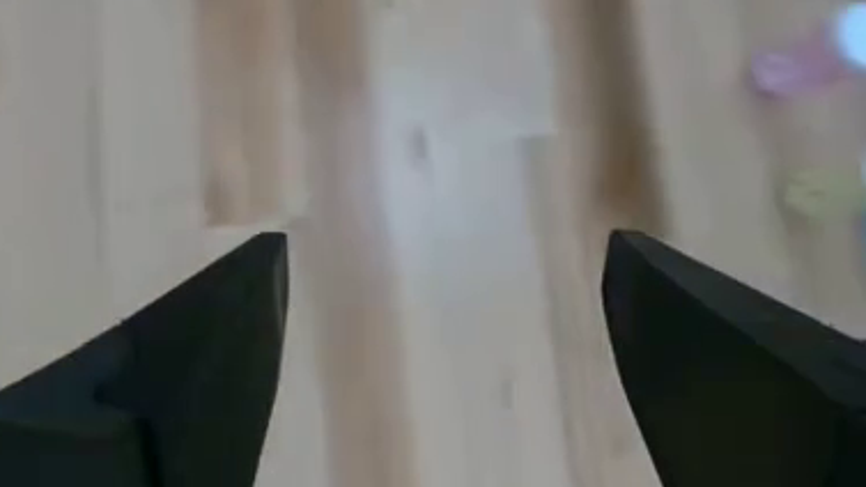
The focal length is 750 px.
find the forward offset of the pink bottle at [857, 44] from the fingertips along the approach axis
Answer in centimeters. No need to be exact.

18

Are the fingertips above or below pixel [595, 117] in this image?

below

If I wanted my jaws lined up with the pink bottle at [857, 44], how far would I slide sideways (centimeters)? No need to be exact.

right: 17

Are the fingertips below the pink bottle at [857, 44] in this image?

yes

